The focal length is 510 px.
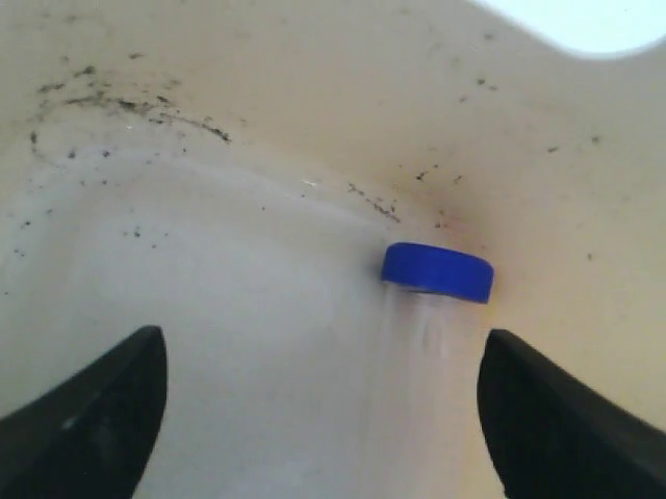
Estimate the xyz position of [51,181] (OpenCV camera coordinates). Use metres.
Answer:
(-0.078, -0.013, 0.143)

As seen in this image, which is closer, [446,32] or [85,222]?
[446,32]

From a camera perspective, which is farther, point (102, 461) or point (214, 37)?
point (214, 37)

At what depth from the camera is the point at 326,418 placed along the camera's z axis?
0.524 ft

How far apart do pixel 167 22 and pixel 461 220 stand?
0.337 feet

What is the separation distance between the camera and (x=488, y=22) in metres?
0.098

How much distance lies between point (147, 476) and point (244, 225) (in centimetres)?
7.5

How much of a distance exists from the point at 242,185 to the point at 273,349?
5.2cm

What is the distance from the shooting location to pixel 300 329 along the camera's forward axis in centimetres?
16.1

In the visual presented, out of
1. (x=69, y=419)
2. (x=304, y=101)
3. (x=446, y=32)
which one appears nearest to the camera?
(x=69, y=419)

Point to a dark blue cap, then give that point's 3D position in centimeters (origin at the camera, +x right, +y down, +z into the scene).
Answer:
(437, 272), at (3.2, 1.4, 15.4)

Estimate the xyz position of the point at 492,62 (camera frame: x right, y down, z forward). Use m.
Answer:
(0.033, -0.034, 0.107)

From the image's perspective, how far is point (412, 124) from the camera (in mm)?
134

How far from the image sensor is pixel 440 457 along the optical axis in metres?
0.169

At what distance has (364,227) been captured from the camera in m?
0.173

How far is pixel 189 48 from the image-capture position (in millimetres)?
122

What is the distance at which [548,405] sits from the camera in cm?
9.1

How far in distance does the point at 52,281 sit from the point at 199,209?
44 millimetres
